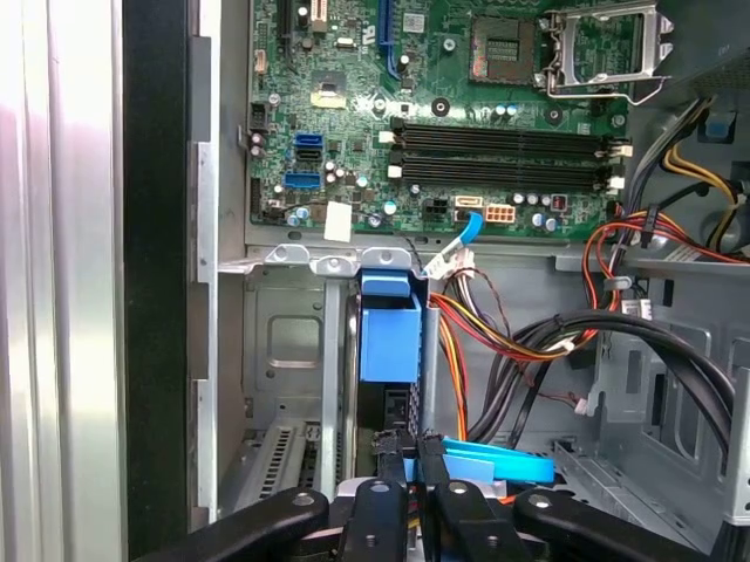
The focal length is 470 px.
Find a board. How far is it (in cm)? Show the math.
Pixel: (368, 96)
Edge pixels: (266, 109), (626, 122)
Size in pixels = sqrt((626 - 266)**2 + (122 - 109)**2) = 360 px
Actual size ~ 24.1 cm
Depth = focal length * actual size / size in pixels = 470 * 24.1 / 360 = 31.5 cm
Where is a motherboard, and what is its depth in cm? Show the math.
Pixel: (407, 111)
Edge pixels: (250, 108), (625, 122)
Size in pixels = sqrt((625 - 250)**2 + (122 - 108)**2) = 375 px
Actual size ~ 25.0 cm
Depth = focal length * actual size / size in pixels = 470 * 25.0 / 375 = 31.3 cm
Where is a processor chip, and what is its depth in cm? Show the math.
Pixel: (500, 40)
Edge pixels: (472, 49), (533, 52)
Size in pixels = sqrt((533 - 472)**2 + (52 - 49)**2) = 61 px
Actual size ~ 4.1 cm
Depth = focal length * actual size / size in pixels = 470 * 4.1 / 61 = 31.6 cm
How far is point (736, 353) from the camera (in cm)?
21.9
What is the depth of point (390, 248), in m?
0.16
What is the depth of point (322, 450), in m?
0.17
